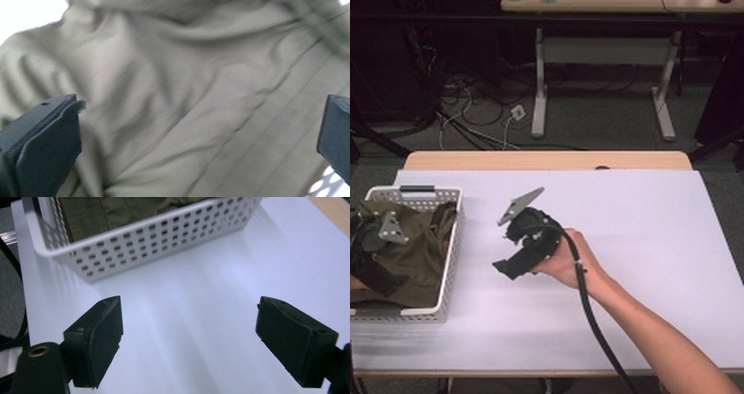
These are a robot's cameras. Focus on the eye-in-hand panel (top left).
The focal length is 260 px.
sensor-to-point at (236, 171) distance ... 21.2 cm
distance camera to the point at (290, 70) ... 21.1 cm
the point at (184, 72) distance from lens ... 23.2 cm
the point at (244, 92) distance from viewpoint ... 21.8 cm
